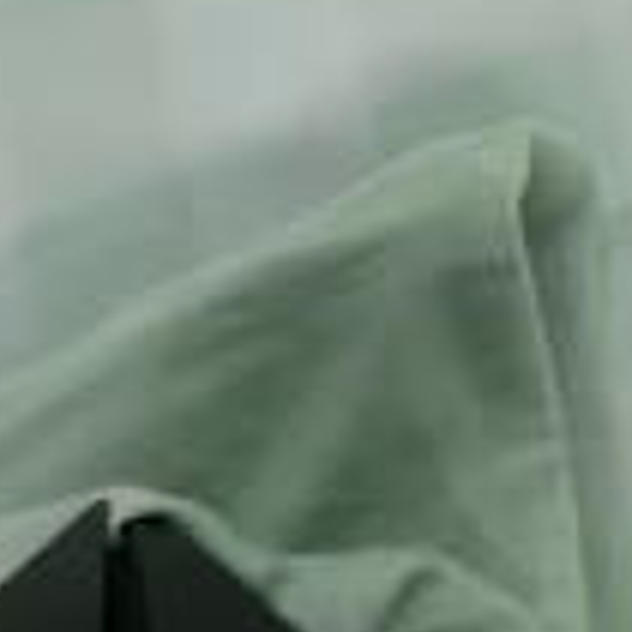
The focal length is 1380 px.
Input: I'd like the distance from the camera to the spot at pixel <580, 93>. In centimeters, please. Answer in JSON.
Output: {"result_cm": 25.8}
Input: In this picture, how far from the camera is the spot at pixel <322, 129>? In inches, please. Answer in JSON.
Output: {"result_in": 10.9}
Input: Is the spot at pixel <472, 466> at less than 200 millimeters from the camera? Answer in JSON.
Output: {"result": false}
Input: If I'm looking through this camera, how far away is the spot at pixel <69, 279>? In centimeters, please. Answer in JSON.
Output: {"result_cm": 29.3}
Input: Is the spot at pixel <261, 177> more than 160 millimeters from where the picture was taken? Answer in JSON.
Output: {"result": true}
